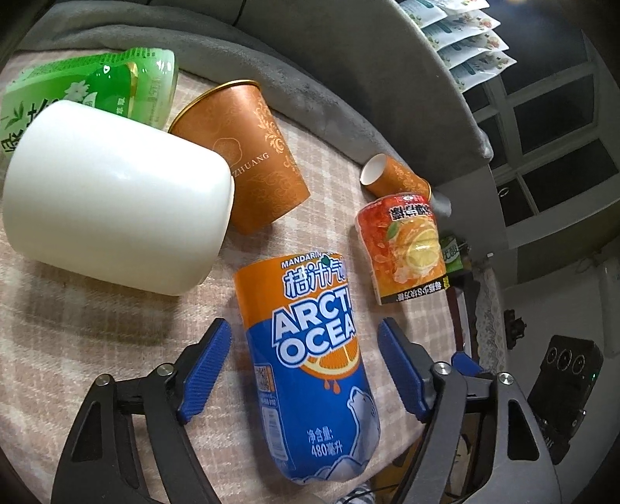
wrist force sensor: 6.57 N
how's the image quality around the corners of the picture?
the corners are dark and the view looks warped, like it's from a wide-angle lens.
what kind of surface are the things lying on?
a checked, light-coloured cloth
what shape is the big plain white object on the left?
a cylinder with rounded edges
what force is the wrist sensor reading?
6.57 N
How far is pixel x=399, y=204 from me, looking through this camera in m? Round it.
about 0.20 meters
